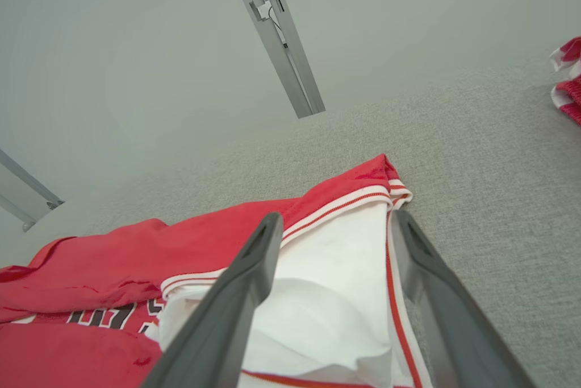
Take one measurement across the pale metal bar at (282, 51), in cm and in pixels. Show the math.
True size ≈ 7.7 cm
Opposite edges: (269, 58), (301, 43)
Apparent size = sqrt((301 - 269)^2 + (58 - 43)^2) = 35 px
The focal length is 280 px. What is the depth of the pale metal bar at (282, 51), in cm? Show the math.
Distance = focal length * true size / apparent size = 280 * 7.7 / 35 = 61.6 cm
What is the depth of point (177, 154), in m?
0.821
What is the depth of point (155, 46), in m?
0.618
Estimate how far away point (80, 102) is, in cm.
72.5
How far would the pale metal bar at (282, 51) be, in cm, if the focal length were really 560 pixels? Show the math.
Distance = focal length * true size / apparent size = 560 * 7.7 / 35 = 123.2 cm
